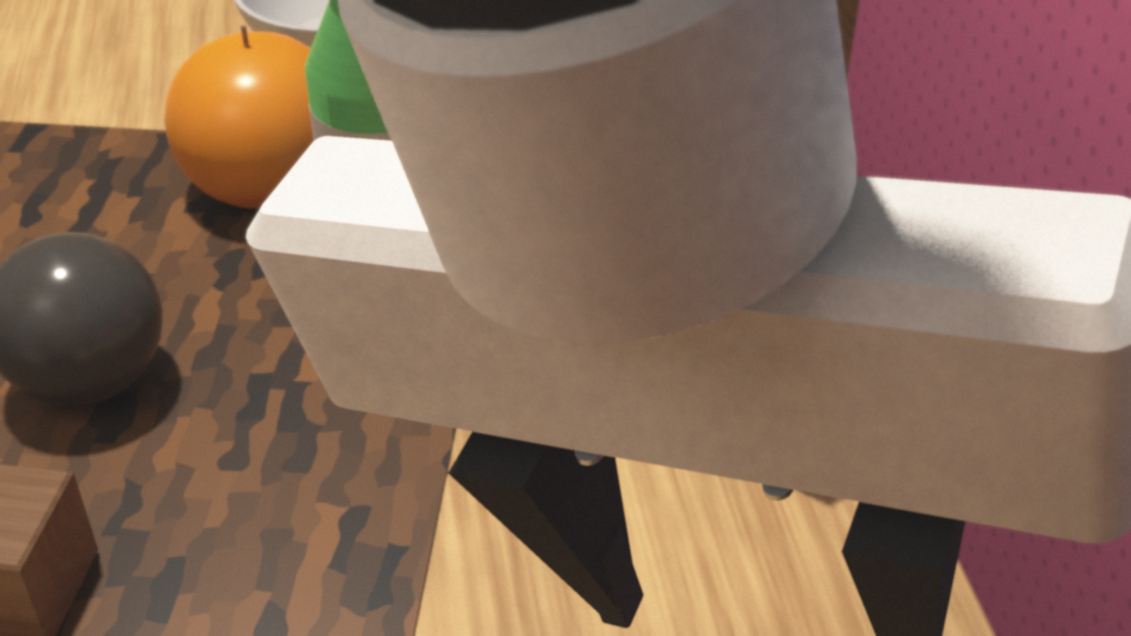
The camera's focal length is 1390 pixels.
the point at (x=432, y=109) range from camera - 16.4 cm
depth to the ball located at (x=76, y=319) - 50.4 cm
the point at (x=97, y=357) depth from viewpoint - 51.0 cm
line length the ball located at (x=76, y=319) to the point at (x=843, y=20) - 191.0 cm
